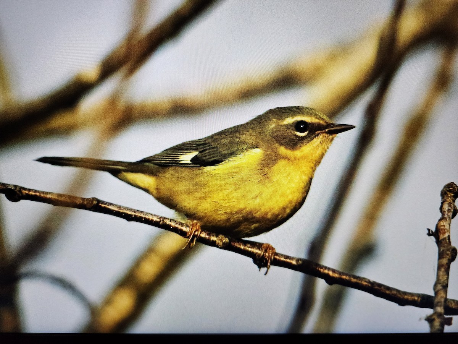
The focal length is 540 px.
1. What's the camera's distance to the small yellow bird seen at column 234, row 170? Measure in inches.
8.1 inches, roughly.
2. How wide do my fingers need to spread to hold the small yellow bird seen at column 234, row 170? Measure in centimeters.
I'd say 4.2 centimeters.
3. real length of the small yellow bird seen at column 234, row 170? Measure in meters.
0.123 meters, roughly.
